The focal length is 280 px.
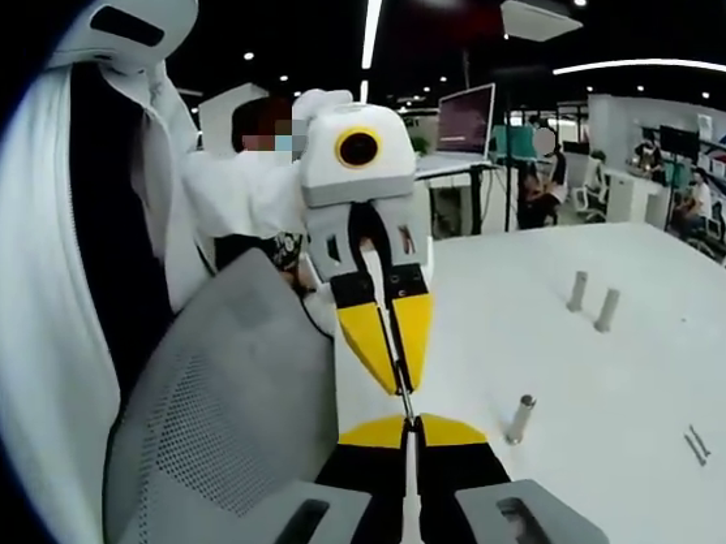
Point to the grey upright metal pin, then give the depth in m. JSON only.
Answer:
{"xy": [522, 417], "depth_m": 0.173}

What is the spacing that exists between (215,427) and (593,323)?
1.571ft

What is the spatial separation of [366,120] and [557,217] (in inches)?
114.06

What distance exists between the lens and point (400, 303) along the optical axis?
0.14 m

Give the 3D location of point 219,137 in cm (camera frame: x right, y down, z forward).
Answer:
(-227.5, -210.7, 351.5)

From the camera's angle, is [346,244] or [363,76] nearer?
[346,244]

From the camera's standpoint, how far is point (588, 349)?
0.855ft

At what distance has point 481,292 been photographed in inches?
16.90

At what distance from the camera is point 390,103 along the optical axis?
4.87 metres

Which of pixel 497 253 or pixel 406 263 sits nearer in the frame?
pixel 406 263

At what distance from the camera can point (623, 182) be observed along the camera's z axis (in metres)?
1.98

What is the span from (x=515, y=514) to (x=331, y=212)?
0.596 ft

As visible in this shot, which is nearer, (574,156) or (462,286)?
(462,286)

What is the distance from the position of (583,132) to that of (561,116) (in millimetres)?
591

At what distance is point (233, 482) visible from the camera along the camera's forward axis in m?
0.15

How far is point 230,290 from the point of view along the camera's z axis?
0.893 feet

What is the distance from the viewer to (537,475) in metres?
0.15

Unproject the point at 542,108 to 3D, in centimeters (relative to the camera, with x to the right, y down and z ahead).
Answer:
(121.1, -121.0, 139.9)
